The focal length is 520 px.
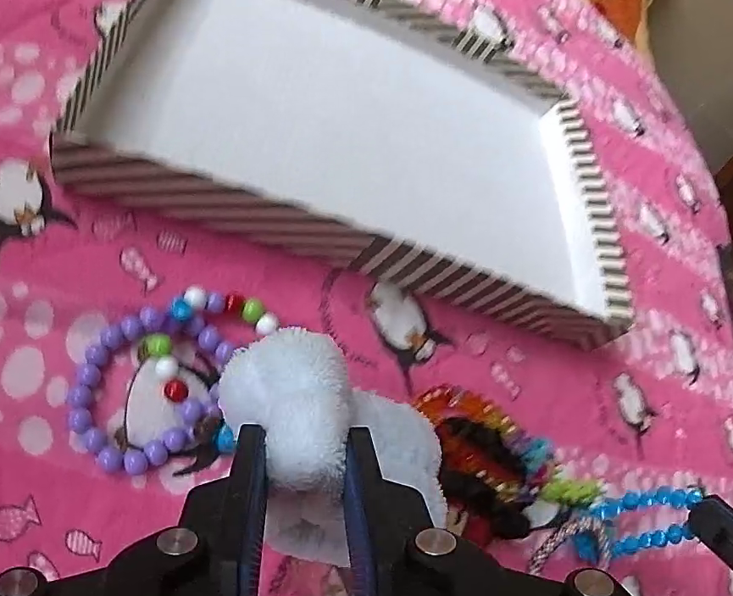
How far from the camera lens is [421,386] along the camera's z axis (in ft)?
0.821

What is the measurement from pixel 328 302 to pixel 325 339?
10.8 cm

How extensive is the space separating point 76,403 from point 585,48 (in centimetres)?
61.3

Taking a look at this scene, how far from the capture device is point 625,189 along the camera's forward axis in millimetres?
462

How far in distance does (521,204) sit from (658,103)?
413mm

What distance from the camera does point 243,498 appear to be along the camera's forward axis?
0.082 meters

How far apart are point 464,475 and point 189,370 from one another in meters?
0.124

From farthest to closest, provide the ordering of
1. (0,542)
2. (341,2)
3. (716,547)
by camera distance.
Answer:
1. (341,2)
2. (716,547)
3. (0,542)

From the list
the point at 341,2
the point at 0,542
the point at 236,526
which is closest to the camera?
the point at 236,526

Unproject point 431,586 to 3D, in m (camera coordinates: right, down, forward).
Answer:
(0.011, 0.042, 0.068)

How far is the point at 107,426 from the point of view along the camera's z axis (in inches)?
6.90

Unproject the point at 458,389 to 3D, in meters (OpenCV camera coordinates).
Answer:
(0.046, 0.045, 0.255)

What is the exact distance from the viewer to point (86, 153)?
0.184 m

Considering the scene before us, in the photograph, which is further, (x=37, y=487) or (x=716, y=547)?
(x=716, y=547)

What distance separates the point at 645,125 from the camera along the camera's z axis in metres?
0.533

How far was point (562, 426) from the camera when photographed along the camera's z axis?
0.938 ft

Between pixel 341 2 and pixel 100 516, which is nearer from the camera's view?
pixel 100 516

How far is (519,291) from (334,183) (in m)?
0.113

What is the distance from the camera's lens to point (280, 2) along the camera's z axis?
0.332 m

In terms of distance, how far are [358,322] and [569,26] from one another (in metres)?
0.499

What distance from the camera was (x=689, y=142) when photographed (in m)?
0.594

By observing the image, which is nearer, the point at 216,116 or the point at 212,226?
the point at 212,226

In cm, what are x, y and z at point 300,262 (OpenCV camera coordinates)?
(-3.1, -1.7, 24.7)
